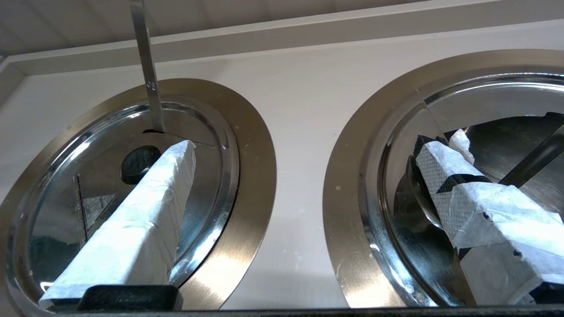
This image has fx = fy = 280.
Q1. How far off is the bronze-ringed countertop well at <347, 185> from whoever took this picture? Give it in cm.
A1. 23.7

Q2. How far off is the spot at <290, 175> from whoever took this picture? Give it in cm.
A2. 25.9

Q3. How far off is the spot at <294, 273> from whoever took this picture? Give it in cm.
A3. 21.2

